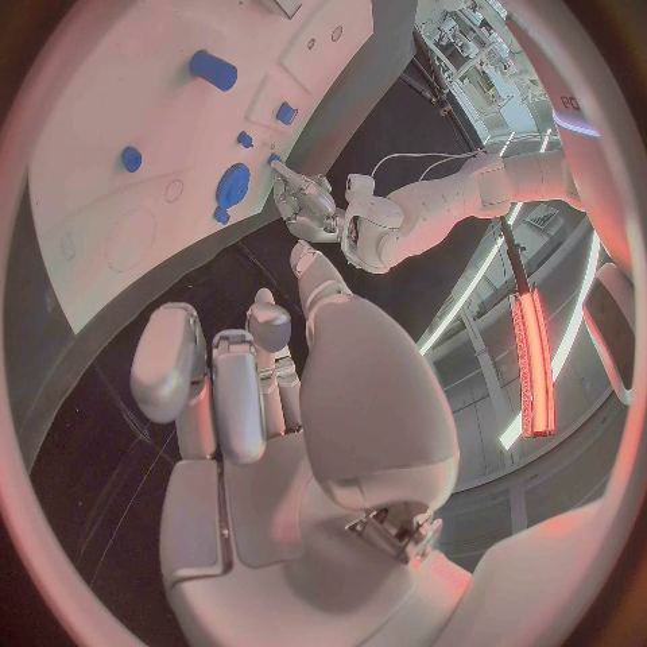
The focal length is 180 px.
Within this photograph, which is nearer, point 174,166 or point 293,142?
point 174,166

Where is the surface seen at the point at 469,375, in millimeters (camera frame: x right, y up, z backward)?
(2317, -639, -2156)

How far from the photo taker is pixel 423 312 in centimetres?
119.2

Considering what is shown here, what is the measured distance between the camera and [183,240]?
21.4 cm

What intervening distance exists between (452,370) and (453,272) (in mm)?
1944

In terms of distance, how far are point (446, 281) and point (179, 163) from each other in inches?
58.11

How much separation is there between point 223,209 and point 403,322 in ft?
4.004

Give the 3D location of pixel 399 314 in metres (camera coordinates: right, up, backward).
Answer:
(0.573, 0.047, -1.197)

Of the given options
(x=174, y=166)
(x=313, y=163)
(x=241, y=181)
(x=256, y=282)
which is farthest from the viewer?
(x=256, y=282)

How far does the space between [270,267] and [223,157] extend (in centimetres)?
67.1

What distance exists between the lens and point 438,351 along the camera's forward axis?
8.643ft

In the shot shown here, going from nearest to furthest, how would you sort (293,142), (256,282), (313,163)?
1. (293,142)
2. (313,163)
3. (256,282)

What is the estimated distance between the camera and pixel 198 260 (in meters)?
0.291

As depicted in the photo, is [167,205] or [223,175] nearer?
[167,205]

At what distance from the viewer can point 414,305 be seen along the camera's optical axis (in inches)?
46.24

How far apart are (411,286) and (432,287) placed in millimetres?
170

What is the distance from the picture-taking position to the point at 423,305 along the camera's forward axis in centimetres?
117.5

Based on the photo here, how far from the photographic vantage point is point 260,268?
806mm

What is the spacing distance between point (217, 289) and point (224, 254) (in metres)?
0.130

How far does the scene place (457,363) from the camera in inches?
92.58

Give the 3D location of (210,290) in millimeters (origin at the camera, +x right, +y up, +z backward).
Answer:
(-435, 107, -663)

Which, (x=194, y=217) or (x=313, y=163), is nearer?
(x=194, y=217)

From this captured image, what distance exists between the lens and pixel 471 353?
2.218 meters
